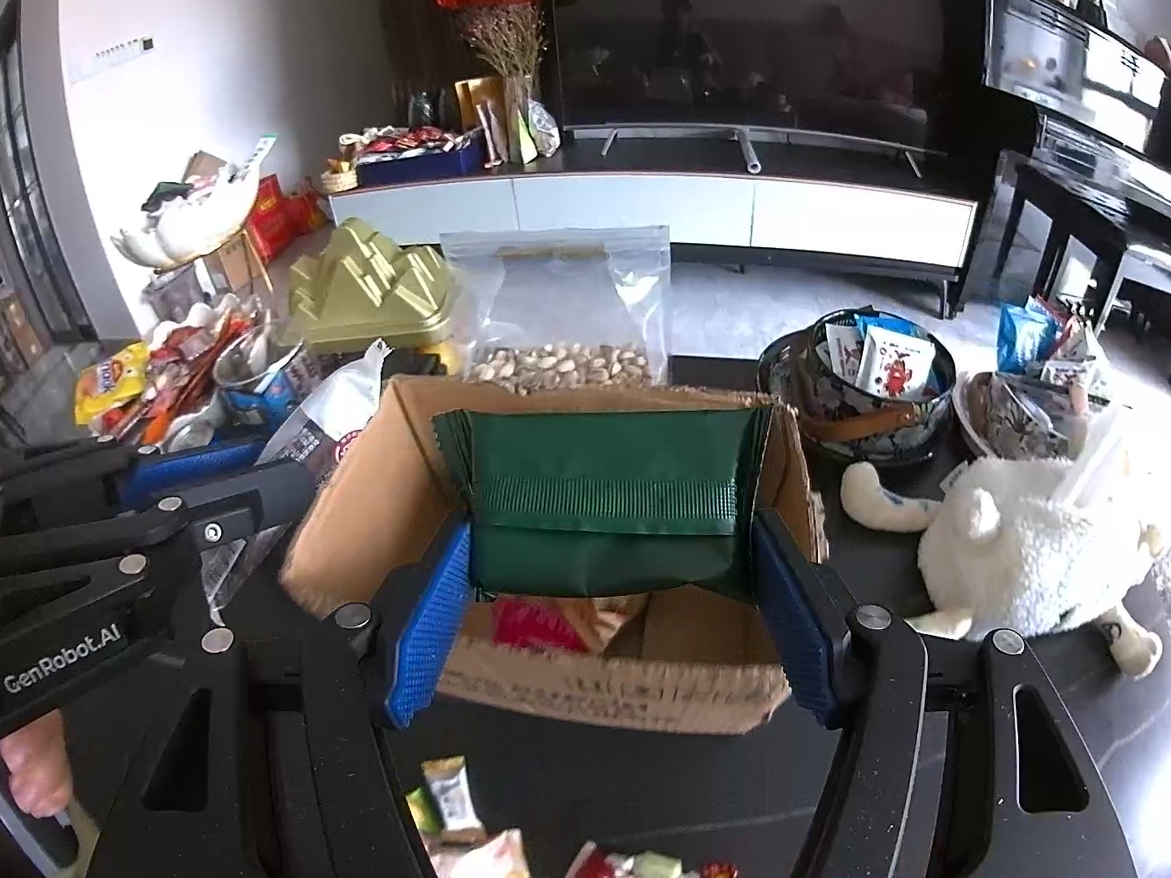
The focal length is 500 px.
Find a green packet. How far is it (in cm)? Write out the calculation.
Pixel: (580, 502)
Endpoints: (467, 506), (754, 502)
Size in the image = sqrt((754 - 467)^2 + (506 - 502)^2) = 287 px
Physical size: about 6.7 cm
Distance = focal length * physical size / size in the image = 500 * 6.7 / 287 = 11.7 cm
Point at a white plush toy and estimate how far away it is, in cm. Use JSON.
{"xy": [1009, 553], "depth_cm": 23.0}
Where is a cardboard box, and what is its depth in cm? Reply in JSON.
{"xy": [376, 502], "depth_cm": 26.6}
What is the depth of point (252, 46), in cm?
166.8
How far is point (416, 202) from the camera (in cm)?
132.2
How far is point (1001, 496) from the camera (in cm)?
25.6
